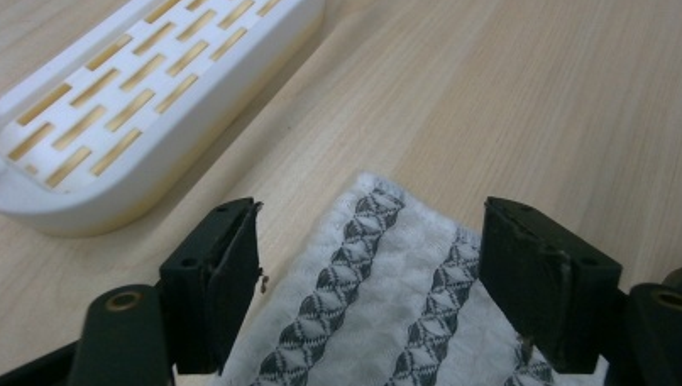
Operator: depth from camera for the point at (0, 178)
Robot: ~4.2 inches.
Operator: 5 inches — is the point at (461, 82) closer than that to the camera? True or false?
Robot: False.
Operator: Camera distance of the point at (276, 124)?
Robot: ~6.1 inches.
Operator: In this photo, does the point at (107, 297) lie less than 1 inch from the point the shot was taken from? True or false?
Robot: False.
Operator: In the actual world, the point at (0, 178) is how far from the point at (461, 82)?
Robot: ~6.9 inches.
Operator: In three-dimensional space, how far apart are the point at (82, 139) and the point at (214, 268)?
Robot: ~3.9 inches.
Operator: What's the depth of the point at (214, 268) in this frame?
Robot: ~2.8 inches.
